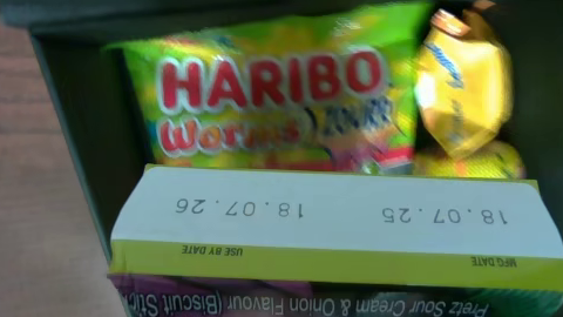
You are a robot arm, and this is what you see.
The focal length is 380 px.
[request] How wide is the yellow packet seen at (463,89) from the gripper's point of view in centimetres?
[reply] 4.4
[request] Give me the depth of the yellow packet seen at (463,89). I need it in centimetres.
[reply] 17.9
